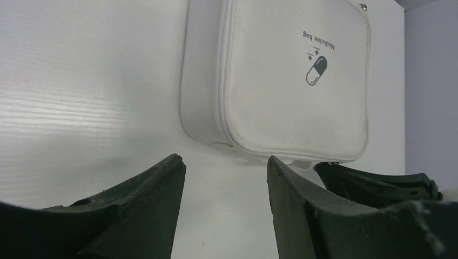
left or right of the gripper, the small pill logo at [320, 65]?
Right, no doubt.
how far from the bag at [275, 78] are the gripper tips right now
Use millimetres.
Estimated at 120 mm.
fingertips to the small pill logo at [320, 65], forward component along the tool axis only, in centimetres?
15.3 cm more.
